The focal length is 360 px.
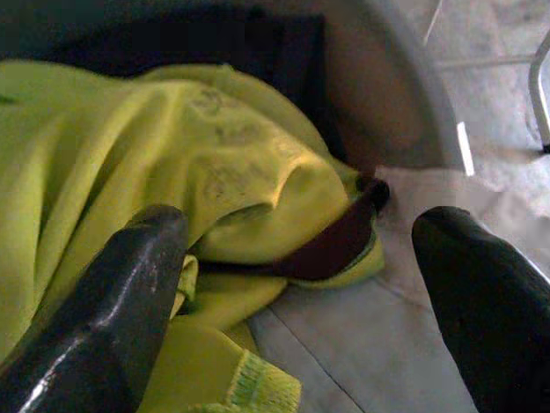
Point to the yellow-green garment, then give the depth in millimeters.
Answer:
(168, 162), 130 millimeters

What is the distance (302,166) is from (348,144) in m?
0.10

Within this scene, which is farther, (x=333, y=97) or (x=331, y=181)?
(x=333, y=97)

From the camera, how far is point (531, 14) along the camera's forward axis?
1022 millimetres

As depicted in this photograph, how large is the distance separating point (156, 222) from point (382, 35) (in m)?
0.17

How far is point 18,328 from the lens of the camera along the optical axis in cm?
9.3

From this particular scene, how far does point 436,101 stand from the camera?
0.593 ft

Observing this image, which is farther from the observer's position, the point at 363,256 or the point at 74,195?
the point at 363,256

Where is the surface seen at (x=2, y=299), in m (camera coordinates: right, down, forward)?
(-0.073, 0.025, 0.094)

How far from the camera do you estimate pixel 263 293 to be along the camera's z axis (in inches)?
5.73

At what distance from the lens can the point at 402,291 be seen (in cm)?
14.8

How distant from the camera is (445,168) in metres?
0.17

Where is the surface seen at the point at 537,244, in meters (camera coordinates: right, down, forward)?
(0.112, 0.016, 0.149)

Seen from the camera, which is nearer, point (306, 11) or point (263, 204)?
point (263, 204)

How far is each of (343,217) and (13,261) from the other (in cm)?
11.9

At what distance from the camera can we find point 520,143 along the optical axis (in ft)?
2.99

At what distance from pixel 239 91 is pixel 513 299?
0.16 meters

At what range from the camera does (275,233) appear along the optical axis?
14.4 centimetres
